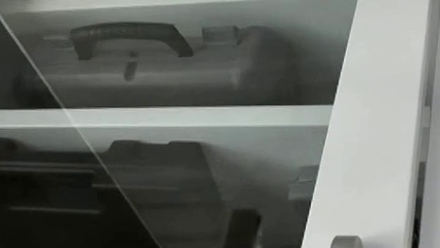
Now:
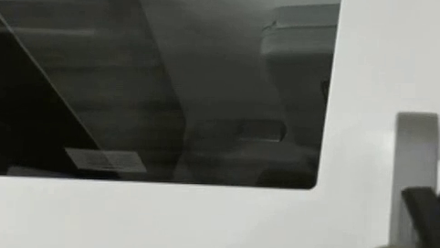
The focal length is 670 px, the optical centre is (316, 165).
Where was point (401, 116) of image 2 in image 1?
[336, 238]
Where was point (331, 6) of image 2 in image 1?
hidden
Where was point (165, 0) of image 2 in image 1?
[225, 164]
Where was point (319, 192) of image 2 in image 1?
out of view
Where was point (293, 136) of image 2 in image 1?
out of view
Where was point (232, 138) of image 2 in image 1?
out of view
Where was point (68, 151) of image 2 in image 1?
out of view
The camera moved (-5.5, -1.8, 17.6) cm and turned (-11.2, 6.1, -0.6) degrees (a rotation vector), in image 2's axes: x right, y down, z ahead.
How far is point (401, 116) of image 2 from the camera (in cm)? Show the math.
Same point in image 1: (336, 238)
Lens distortion: small
With the camera's turn undone = (336, 238) rotated by (11.2, -6.1, 0.6) degrees = (264, 106)
Shift in x = 264 - 401 = -137 px
Pixels from centre = 264 - 316 = -52 px
Depth = (focal length * move right - pixels from centre * move ahead) / shift = (670 * (-5.5) - (-52) * 17.6) / (-137) = (-3685 - (-915.2)) / (-137) = -2769.8 / (-137) = 20.2 cm
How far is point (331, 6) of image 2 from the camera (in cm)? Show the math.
Same point in image 1: hidden, so can't triangulate
Estimated depth ~ 41.9 cm
